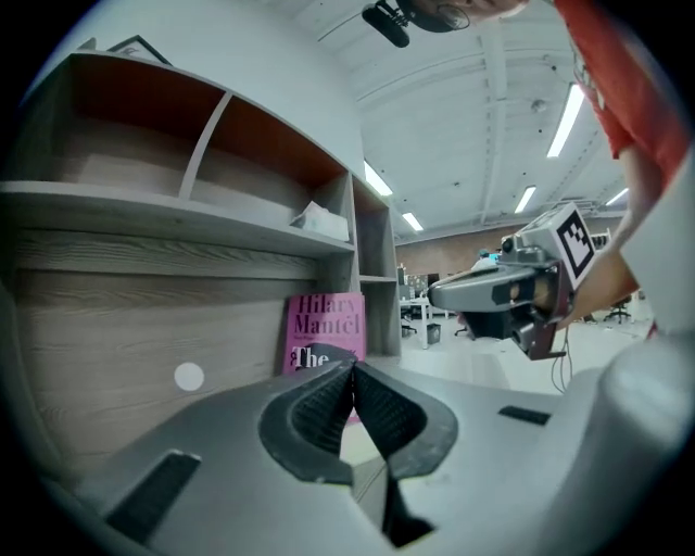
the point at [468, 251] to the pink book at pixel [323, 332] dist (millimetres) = 5280
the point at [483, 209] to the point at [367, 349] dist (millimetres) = 4581
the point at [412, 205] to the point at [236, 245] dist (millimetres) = 3915
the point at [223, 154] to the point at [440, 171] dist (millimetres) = 3107
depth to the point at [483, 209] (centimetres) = 317.8
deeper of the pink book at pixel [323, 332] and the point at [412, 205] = point at [412, 205]
